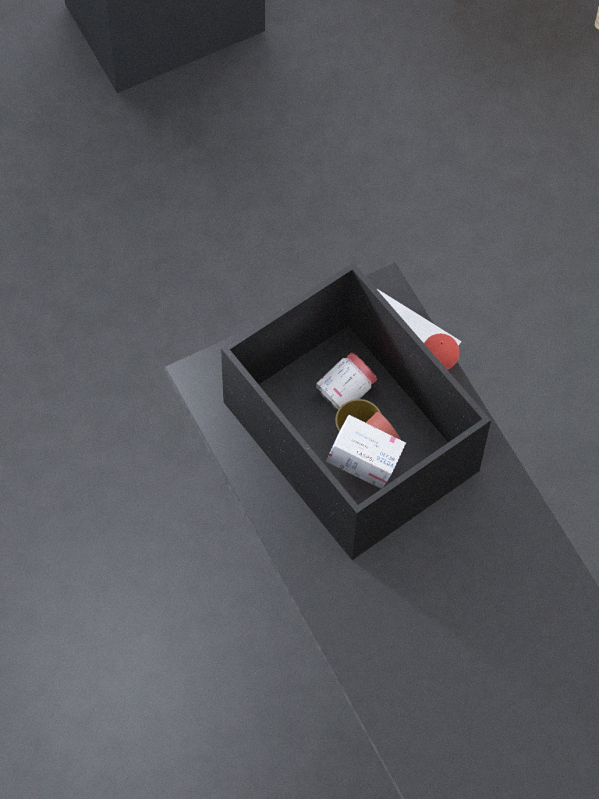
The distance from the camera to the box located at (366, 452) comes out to 360 cm.
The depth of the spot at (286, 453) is 370 cm.
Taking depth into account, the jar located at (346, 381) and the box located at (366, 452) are 23 cm apart.
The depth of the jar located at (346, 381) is 379 cm.
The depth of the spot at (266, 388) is 388 cm.
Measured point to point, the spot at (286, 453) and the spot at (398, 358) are 29 cm apart.
